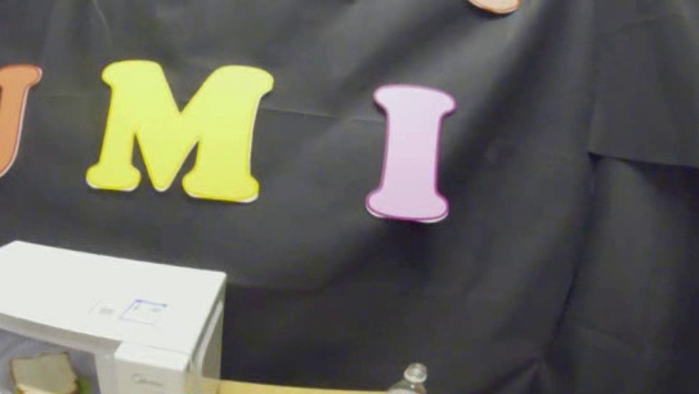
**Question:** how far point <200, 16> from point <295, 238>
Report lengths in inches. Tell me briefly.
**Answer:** Around 22.3 inches.

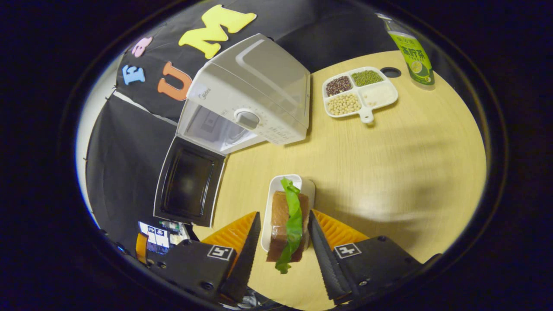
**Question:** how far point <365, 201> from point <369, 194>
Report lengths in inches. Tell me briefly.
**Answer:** Around 0.5 inches.

